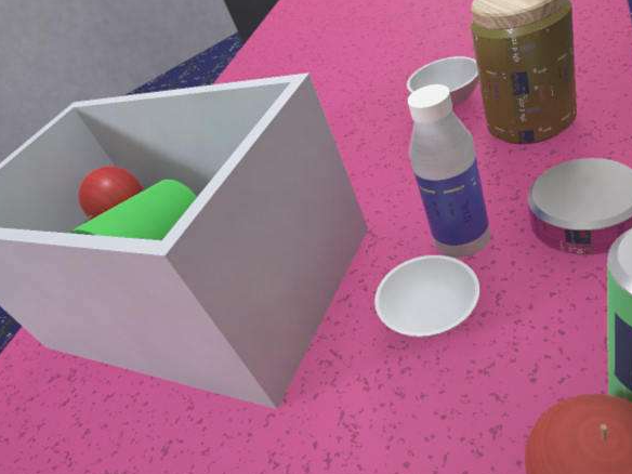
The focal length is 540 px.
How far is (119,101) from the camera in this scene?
536 mm

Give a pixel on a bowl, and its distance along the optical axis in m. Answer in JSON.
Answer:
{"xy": [449, 77], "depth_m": 0.667}

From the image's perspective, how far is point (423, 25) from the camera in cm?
83.9

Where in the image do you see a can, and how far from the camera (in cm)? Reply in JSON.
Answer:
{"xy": [587, 205], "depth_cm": 41.1}

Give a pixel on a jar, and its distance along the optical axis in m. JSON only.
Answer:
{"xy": [525, 58], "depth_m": 0.479}

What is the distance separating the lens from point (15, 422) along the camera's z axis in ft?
1.655

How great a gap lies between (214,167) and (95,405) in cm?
24.7

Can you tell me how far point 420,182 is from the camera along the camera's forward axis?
42.8cm

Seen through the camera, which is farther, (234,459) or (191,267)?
(234,459)

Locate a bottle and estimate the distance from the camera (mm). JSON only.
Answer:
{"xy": [447, 174], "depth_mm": 408}

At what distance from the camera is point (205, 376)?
429mm

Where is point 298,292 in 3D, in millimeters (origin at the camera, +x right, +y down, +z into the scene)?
(-14, 44, 432)

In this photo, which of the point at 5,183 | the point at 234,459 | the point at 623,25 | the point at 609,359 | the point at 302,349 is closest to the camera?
the point at 609,359

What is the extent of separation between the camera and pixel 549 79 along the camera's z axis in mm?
492

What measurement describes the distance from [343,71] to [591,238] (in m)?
0.508

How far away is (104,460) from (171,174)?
0.948ft

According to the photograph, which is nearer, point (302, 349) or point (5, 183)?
point (302, 349)

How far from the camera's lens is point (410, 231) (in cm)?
51.0

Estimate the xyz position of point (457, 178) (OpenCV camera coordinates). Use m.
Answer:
(0.107, -0.045, 0.410)

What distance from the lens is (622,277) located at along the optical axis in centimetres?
24.2

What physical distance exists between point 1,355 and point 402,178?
0.472 meters
